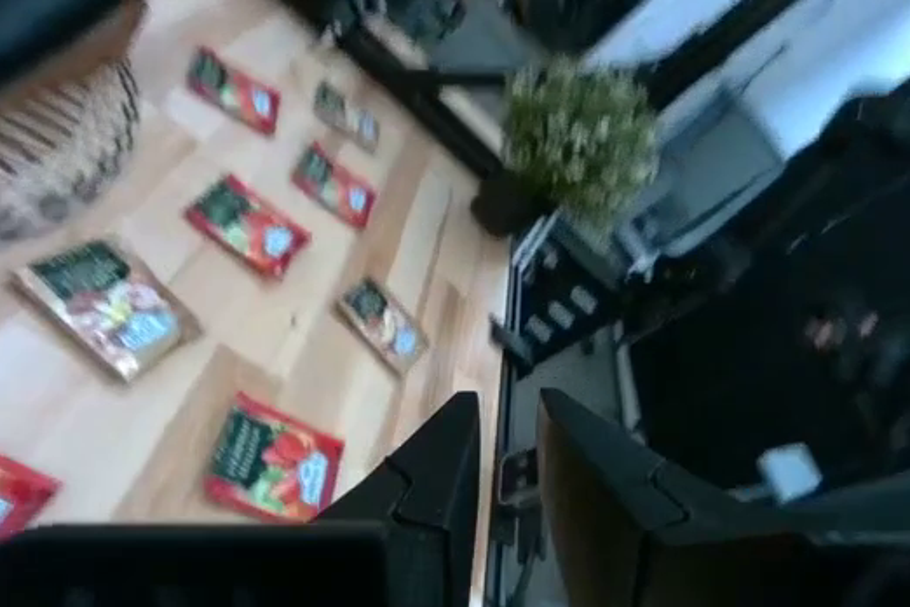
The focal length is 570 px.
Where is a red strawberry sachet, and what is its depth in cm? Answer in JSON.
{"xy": [276, 461], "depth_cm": 32.3}
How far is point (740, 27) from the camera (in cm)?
58.1
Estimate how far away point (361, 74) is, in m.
0.662
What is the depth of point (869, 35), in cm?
293.6
